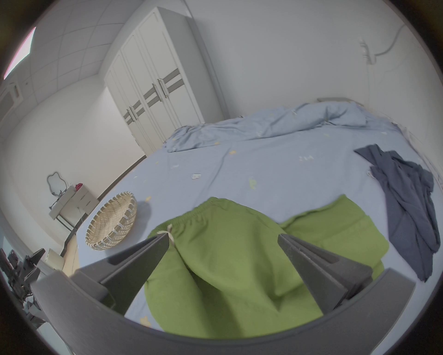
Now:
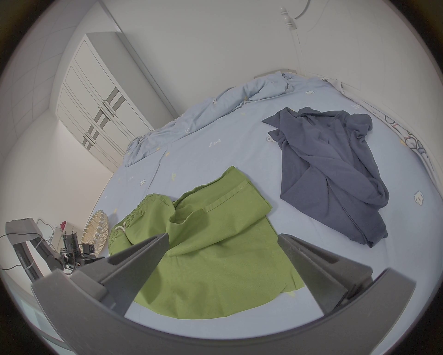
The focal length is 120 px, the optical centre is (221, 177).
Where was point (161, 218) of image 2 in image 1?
[261, 245]
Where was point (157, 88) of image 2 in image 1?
[216, 84]
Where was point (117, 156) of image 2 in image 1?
[156, 139]
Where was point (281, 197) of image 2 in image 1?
[389, 240]
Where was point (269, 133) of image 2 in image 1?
[371, 168]
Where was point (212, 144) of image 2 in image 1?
[303, 159]
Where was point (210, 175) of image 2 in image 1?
[313, 197]
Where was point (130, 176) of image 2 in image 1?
[175, 164]
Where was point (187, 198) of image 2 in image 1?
[298, 223]
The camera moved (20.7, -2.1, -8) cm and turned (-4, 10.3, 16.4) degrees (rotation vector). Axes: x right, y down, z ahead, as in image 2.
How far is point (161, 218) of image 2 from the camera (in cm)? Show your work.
In image 1: (261, 245)
Lens distortion: too large to triangulate
Depth ≈ 26.6 cm
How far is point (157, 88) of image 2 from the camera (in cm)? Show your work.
In image 1: (216, 84)
Lens distortion: too large to triangulate
Depth ≈ 123.2 cm
